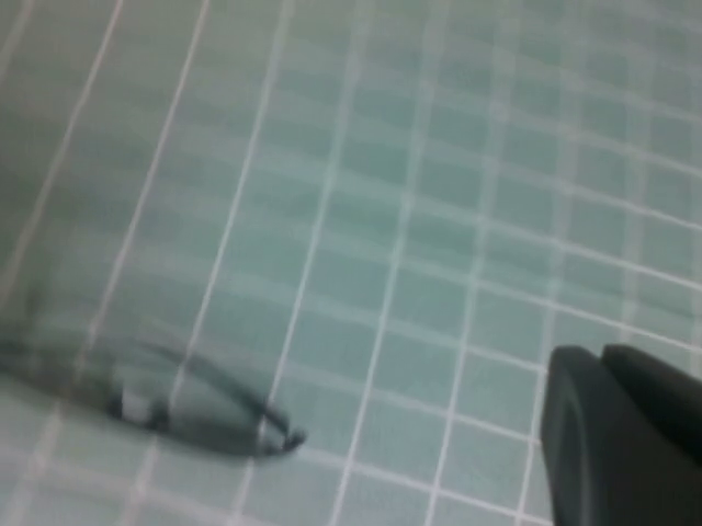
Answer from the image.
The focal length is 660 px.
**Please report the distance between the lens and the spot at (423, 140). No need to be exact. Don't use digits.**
Forty-three centimetres

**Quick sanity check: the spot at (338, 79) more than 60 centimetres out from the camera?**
No

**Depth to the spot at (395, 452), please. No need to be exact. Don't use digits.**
Thirty-six centimetres

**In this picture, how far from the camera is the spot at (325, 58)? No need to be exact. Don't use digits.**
Forty-four centimetres

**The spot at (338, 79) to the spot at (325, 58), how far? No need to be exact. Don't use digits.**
Two centimetres

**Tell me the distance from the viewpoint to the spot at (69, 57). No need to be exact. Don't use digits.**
Forty-two centimetres

